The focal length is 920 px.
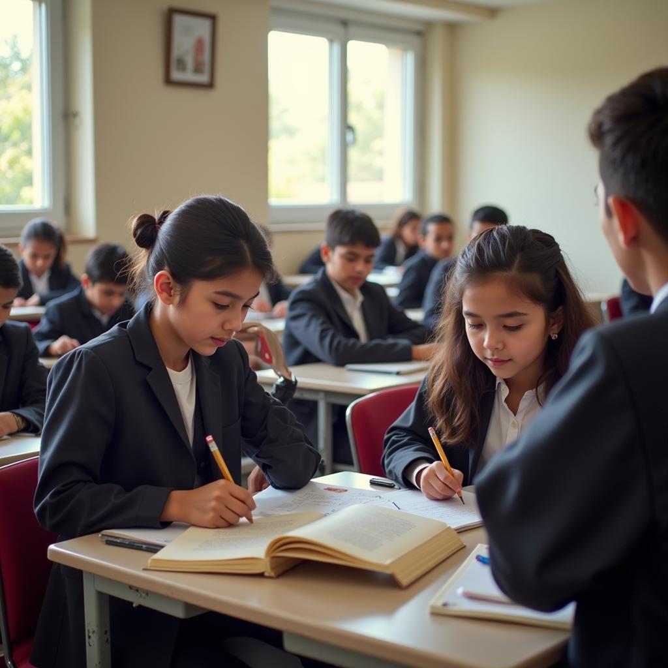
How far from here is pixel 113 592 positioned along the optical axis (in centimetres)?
143

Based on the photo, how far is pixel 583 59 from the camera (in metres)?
7.68

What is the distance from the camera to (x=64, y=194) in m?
5.85

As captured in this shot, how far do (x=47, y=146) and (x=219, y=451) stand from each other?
4.44 meters

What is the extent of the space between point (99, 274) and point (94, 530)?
99.3 inches

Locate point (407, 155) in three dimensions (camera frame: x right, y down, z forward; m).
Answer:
(0.68, -1.64, 8.47)

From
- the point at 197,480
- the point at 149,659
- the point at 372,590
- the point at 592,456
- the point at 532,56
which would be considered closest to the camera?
the point at 592,456

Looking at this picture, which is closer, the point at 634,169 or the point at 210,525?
the point at 634,169

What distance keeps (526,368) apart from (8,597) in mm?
1123

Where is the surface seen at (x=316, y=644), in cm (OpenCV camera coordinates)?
(-2, 41, 121)

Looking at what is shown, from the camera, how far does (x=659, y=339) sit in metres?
1.01

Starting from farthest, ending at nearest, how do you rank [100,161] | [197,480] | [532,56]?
[532,56], [100,161], [197,480]

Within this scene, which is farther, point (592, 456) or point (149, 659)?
point (149, 659)

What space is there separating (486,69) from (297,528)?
741 centimetres

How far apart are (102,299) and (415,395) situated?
2.01 meters

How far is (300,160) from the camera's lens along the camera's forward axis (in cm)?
749

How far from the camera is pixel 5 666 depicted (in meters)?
1.79

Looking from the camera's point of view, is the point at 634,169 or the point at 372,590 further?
the point at 372,590

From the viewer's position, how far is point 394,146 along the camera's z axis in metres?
8.41

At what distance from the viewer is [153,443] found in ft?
5.61

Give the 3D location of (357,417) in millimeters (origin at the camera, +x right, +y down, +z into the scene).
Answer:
(58, 206, 2260)

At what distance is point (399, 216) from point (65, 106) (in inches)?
117

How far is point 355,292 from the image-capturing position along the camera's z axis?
12.9 ft
